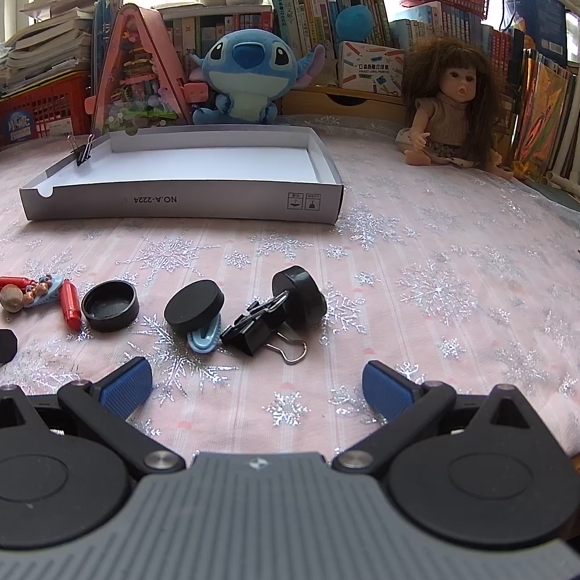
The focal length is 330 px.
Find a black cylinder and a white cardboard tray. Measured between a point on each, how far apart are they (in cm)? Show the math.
Black cylinder: pixel (298, 289), depth: about 16.5 cm
White cardboard tray: pixel (183, 206), depth: about 26.4 cm
Offset across the image: about 10.5 cm
Depth offset = 26.4 - 16.5 = 9.9 cm
Total distance = sqrt(offset across the image^2 + depth offset^2) = sqrt(10.5^2 + 9.9^2) = 14.4 cm
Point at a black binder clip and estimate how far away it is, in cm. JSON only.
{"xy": [252, 328], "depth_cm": 16.2}
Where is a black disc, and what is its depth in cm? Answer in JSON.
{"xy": [194, 309], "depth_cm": 16.4}
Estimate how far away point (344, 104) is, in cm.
53.4
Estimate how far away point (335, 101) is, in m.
0.532
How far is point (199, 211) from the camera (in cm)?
26.7
